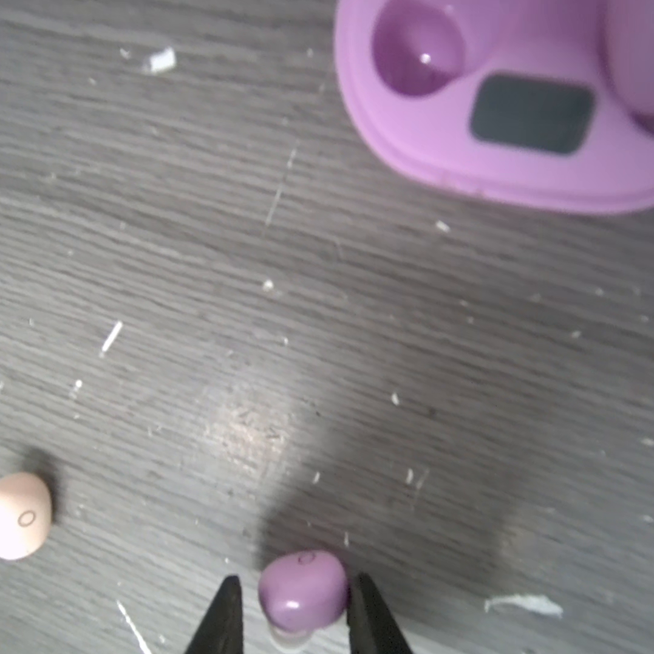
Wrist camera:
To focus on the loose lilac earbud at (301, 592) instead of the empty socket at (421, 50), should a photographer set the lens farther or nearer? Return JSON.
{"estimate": "farther"}
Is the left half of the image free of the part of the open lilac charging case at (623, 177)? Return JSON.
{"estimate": "yes"}
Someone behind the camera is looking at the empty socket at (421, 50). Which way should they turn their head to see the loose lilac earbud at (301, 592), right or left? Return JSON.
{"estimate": "left"}
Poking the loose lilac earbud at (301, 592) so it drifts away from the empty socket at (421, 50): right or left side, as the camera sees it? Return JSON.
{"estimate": "right"}
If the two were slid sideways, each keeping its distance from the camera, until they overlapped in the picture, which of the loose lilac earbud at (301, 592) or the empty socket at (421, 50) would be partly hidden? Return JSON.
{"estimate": "the loose lilac earbud"}
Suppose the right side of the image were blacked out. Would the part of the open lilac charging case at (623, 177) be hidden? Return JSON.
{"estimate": "yes"}
